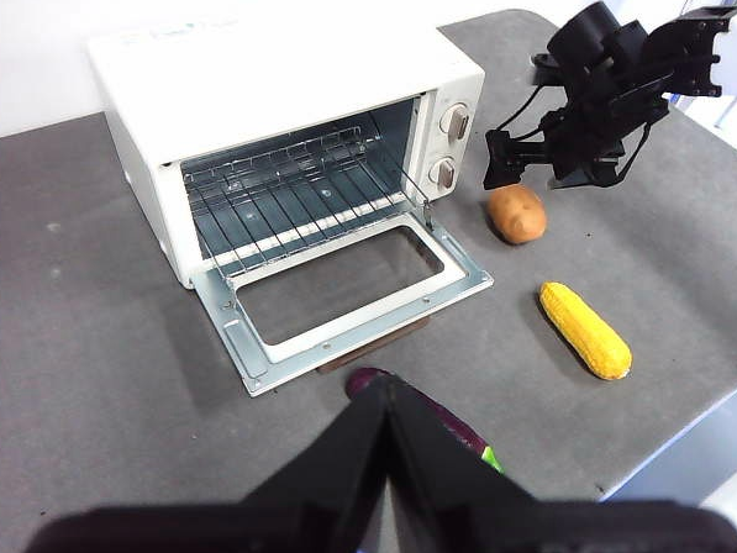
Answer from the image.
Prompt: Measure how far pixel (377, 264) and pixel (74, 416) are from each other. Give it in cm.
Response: 35

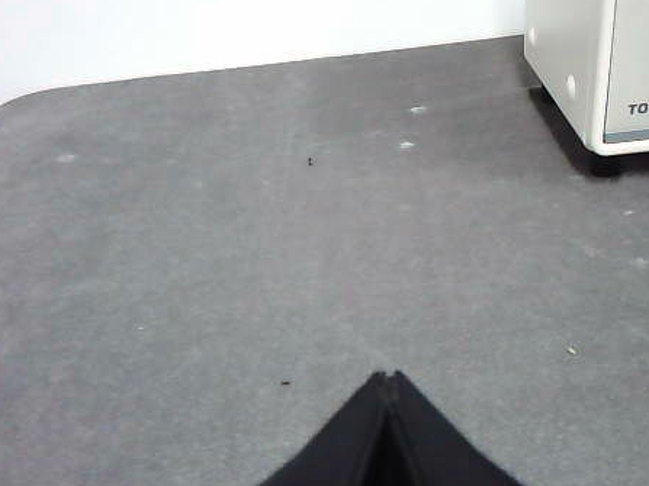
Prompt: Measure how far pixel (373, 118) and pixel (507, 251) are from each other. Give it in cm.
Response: 24

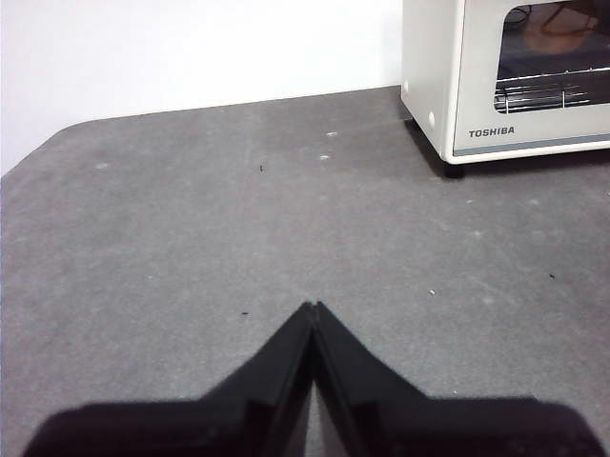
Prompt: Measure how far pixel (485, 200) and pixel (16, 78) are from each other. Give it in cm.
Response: 71

